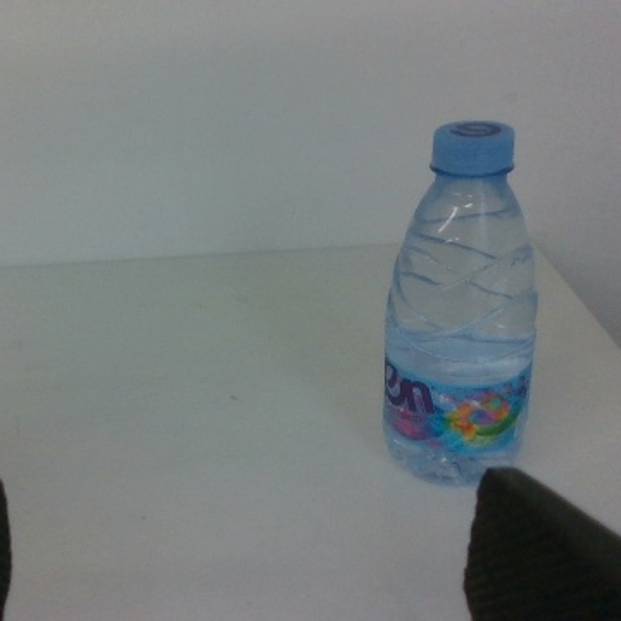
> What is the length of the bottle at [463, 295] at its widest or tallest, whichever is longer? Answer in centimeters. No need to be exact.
17 centimeters, roughly.
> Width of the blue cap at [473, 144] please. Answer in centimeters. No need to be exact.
3 centimeters or so.
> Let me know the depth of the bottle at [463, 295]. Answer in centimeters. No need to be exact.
Around 34 centimeters.
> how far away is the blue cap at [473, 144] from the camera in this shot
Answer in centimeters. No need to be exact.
Estimated at 31 centimeters.
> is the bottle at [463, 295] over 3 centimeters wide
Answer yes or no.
yes
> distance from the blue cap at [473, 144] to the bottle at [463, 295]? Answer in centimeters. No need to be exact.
Looks like 6 centimeters.
